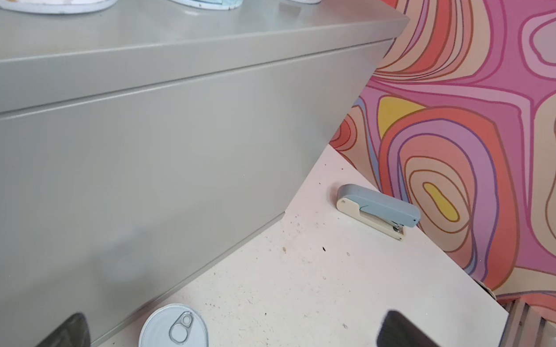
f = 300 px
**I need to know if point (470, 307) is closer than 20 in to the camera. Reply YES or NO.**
NO.

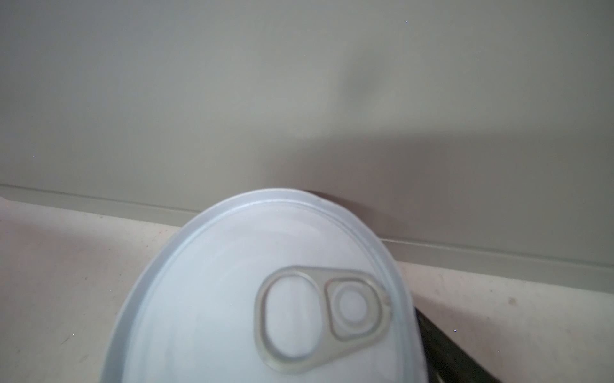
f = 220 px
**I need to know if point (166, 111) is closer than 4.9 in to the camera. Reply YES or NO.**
YES.

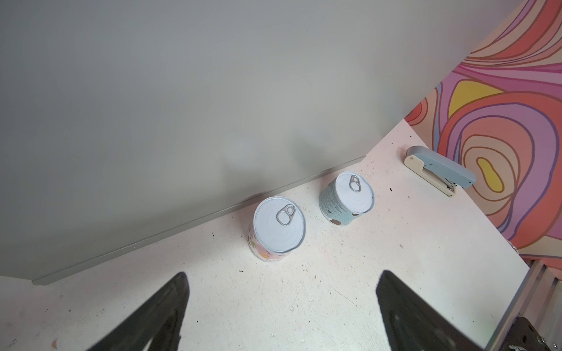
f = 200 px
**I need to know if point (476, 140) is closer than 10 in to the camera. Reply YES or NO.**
NO.

